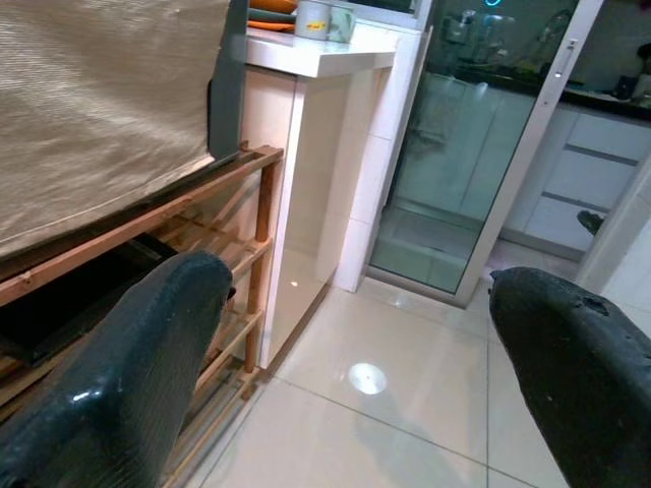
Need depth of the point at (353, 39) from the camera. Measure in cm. I'd say 104.2 cm.
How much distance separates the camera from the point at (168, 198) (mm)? Close to 464 mm.
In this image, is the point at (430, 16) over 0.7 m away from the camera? Yes.
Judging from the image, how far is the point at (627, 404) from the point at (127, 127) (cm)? 40.1 cm
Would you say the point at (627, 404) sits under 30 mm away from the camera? No.
